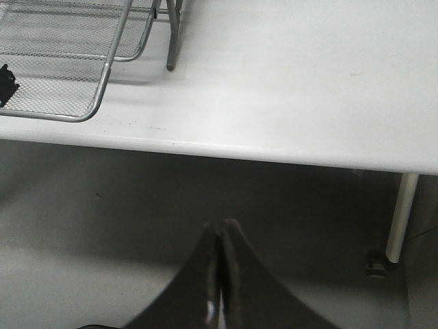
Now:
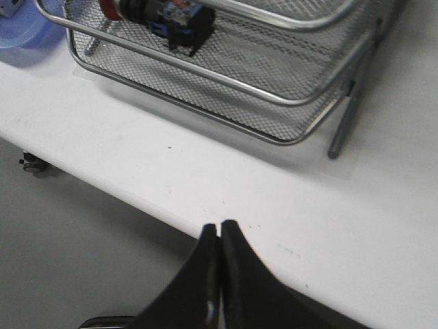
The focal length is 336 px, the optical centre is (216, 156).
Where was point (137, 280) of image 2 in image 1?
[84, 294]
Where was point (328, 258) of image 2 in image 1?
[181, 124]
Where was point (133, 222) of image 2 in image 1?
[64, 245]
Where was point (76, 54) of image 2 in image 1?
out of view
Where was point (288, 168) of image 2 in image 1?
[145, 84]
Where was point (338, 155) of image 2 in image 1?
[174, 68]
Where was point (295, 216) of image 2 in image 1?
[156, 109]
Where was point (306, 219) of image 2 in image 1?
[163, 108]
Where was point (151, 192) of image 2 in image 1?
[54, 127]
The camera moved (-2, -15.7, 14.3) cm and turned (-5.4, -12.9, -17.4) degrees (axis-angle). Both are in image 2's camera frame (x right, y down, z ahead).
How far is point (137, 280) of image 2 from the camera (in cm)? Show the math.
Same point in image 1: (84, 294)
Lens distortion: small
With the camera's turn undone = (84, 294) rotated by (5.4, 12.9, 17.4) degrees = (140, 220)
Shift in y = 220 - 280 = -60 px
Pixels from centre = 220 - 156 = 64 px
Depth = (focal length * move down - pixels from centre * move ahead) / shift = (336 * (-15.7) - 64 * 14.3) / (-60) = (-5275.2 - 915.2) / (-60) = -6190.4 / (-60) = 103.2 cm
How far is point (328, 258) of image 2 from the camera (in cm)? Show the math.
Same point in image 1: (181, 124)
Lens distortion: small
With the camera's turn undone = (181, 124) rotated by (5.4, 12.9, 17.4) degrees = (272, 94)
Shift in y = 94 - 258 = -164 px
Pixels from centre = 94 - 156 = -62 px
Depth = (focal length * move down - pixels from centre * move ahead) / shift = (336 * (-15.7) - (-62) * 14.3) / (-164) = (-5275.2 - (-886.6)) / (-164) = -4388.6 / (-164) = 26.8 cm
